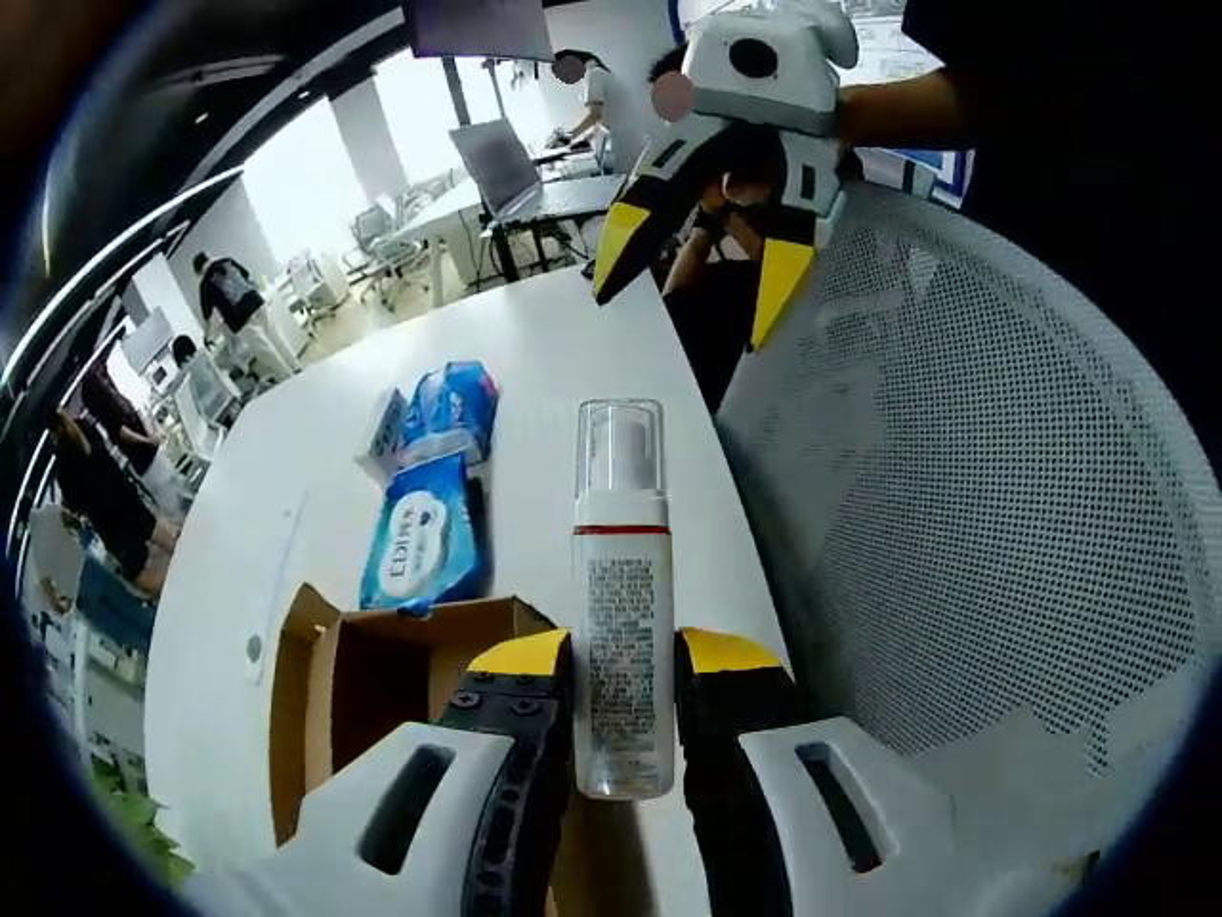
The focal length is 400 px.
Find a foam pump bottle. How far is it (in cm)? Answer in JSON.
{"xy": [621, 602], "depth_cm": 9.9}
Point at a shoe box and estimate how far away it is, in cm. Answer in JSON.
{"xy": [363, 688], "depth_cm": 21.2}
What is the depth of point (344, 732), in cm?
17.4
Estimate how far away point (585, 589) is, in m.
0.103
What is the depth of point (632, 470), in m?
0.114
